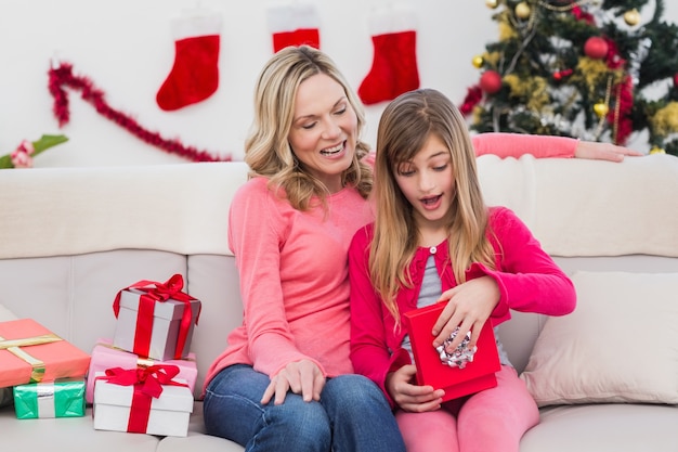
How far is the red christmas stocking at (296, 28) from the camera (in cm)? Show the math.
Opposite edges: (267, 24), (319, 24)
Physical size ≈ 21.8 cm
Apparent size = 319 − 267 = 52 px
Focal length ≈ 860 px
Distance from the camera = focal length × physical size ÷ apparent size = 860 × 21.8 ÷ 52 = 360.5 cm
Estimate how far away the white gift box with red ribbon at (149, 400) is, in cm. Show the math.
Opposite edges: (93, 400), (193, 400)
Physical size ≈ 20.7 cm
Apparent size = 193 − 93 = 100 px
Distance from the camera = focal length × physical size ÷ apparent size = 860 × 20.7 ÷ 100 = 178.0 cm
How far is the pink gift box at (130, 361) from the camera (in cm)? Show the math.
Opposite edges: (87, 375), (196, 363)
Physical size ≈ 25.1 cm
Apparent size = √((196 − 87)² + (375 − 363)²) = 110 px
Distance from the camera = focal length × physical size ÷ apparent size = 860 × 25.1 ÷ 110 = 196.2 cm
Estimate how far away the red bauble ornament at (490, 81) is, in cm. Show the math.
Opposite edges: (490, 69), (490, 94)
Physical size ≈ 9.4 cm
Apparent size = 94 − 69 = 25 px
Distance from the camera = focal length × physical size ÷ apparent size = 860 × 9.4 ÷ 25 = 323.4 cm
